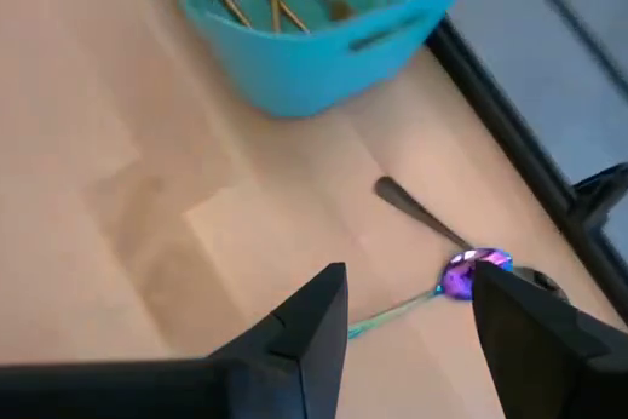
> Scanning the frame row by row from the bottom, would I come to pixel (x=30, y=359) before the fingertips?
yes
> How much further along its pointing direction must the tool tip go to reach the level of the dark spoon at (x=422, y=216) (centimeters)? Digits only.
19.4
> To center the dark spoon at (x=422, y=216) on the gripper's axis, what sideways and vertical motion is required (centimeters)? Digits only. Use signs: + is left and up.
(-3.3, -5.2)
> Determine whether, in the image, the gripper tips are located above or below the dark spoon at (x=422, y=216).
below
